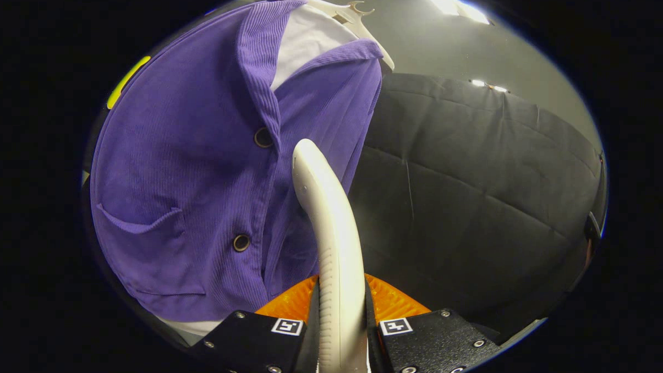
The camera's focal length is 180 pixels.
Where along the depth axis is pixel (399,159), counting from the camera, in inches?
24.0 inches
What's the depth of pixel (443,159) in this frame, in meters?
0.507 meters
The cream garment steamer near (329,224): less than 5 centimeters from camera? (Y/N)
N
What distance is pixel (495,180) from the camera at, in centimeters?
37.8 centimeters
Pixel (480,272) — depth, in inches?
13.4 inches
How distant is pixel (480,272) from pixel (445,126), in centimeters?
57.6 centimeters
